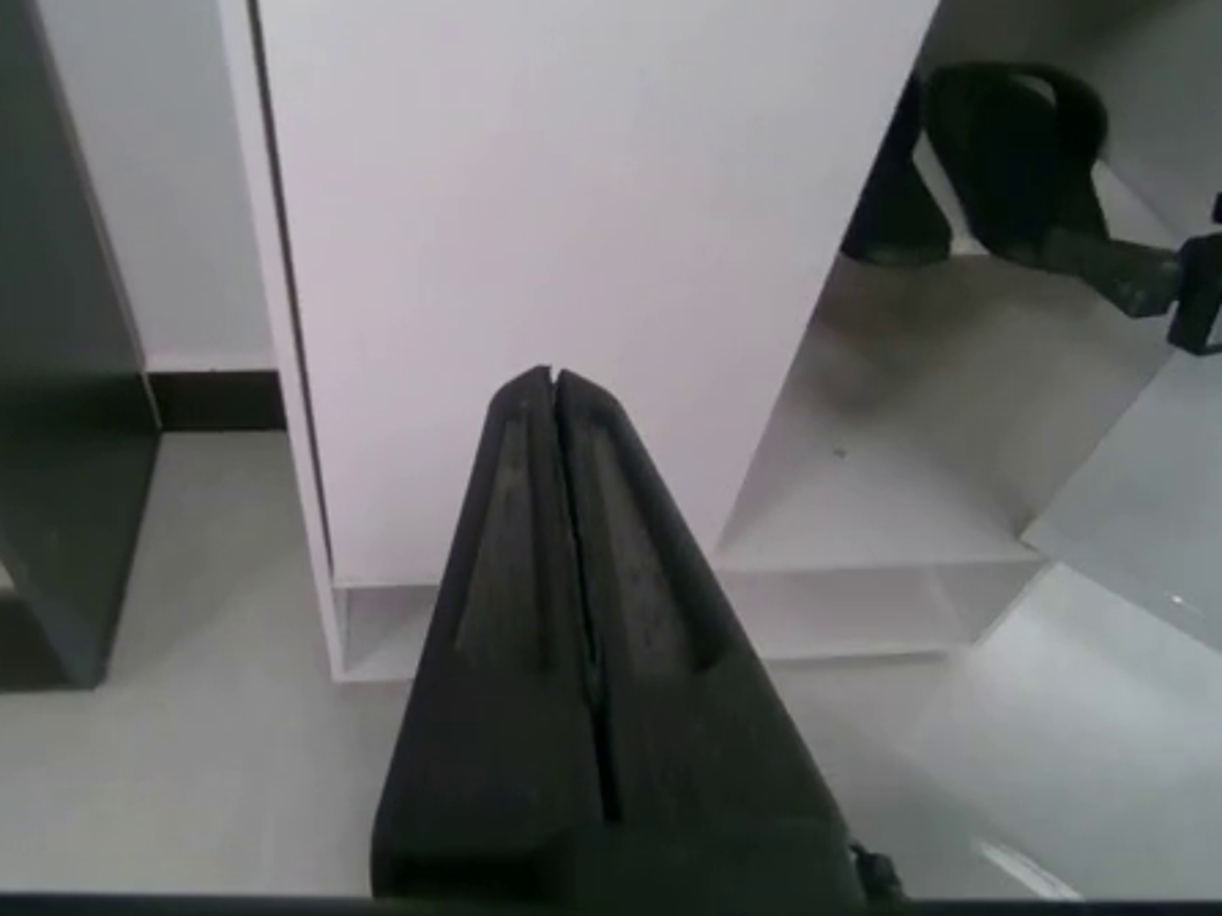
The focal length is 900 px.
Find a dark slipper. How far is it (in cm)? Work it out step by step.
Position in the image: (1015, 116)
Opposite edges: (941, 165), (1092, 165)
Span in pixels = 1092 - 941 = 151 px
True span ≈ 7.2 cm
Distance = focal length × true span / span in pixels = 900 × 7.2 / 151 = 42.9 cm
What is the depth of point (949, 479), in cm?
53.2
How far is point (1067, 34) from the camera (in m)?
0.491
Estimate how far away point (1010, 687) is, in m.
0.583
